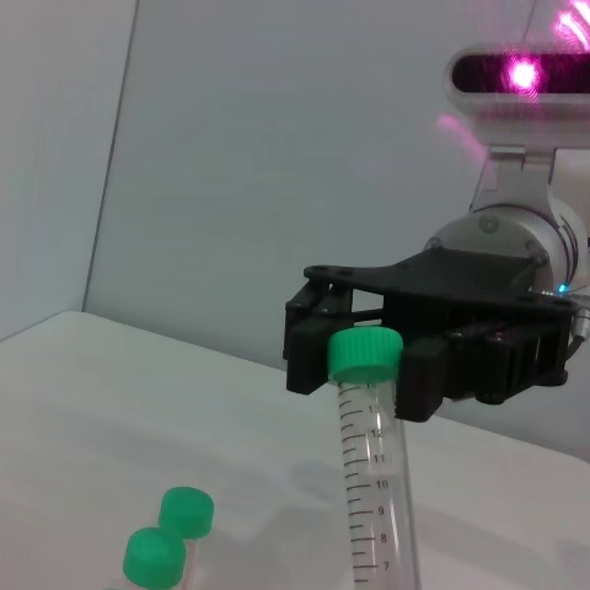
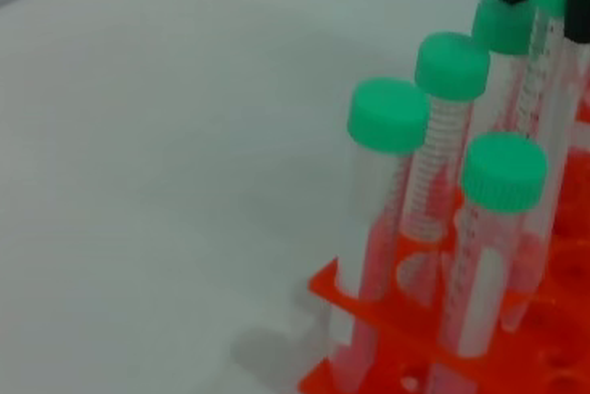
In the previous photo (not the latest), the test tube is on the left.
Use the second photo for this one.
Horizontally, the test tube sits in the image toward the right.
